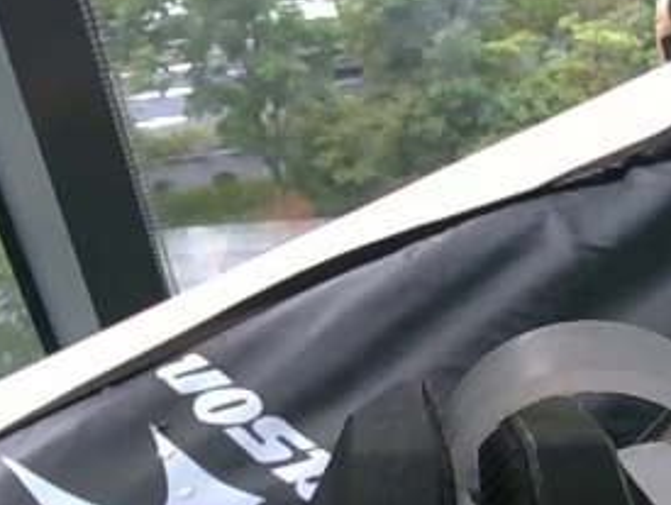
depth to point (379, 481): 7.4 centimetres
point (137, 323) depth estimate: 50.0 centimetres
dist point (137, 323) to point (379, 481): 43.8 centimetres
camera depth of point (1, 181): 78.1 centimetres
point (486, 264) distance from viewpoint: 44.4 centimetres
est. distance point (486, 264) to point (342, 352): 8.1 centimetres
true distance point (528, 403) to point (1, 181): 74.6 centimetres
